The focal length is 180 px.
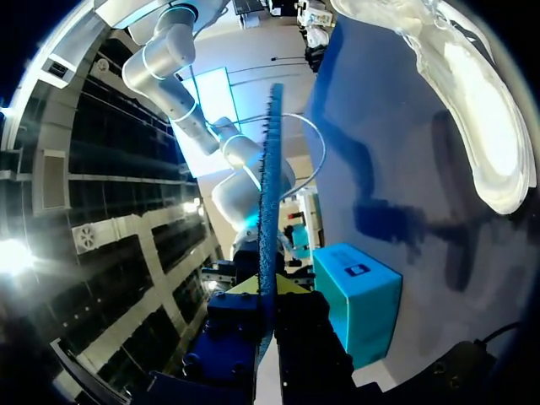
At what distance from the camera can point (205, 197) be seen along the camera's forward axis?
7.392 feet

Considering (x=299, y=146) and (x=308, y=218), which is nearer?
(x=308, y=218)

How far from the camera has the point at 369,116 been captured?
0.32 metres

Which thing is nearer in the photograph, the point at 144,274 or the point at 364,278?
the point at 364,278

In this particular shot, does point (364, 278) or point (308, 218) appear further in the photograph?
point (308, 218)

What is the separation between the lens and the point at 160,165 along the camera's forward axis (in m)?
4.34

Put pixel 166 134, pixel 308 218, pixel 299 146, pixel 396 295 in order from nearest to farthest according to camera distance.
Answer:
pixel 396 295, pixel 308 218, pixel 299 146, pixel 166 134

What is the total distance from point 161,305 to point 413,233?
16.077ft

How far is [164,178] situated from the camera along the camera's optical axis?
4.43m

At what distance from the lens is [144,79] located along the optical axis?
26.1cm

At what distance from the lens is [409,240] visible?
0.870ft

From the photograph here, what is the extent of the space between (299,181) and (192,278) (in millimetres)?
4413

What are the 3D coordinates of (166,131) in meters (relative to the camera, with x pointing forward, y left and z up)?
(4.656, 3.247, 2.412)

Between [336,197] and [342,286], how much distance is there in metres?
0.41

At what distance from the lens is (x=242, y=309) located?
67 millimetres

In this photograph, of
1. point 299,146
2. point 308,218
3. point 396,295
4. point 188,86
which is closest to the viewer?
point 396,295

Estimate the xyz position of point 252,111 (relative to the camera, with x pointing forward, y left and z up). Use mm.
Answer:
(1964, 193, 1164)

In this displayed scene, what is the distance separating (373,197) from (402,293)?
0.814ft

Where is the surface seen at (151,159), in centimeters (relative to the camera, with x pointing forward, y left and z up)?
(401.6, 320.9, 128.8)

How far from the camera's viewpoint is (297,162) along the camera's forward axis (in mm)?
2155

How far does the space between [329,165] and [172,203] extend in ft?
16.29

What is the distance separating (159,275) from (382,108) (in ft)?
15.93

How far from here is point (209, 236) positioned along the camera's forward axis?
19.674 feet
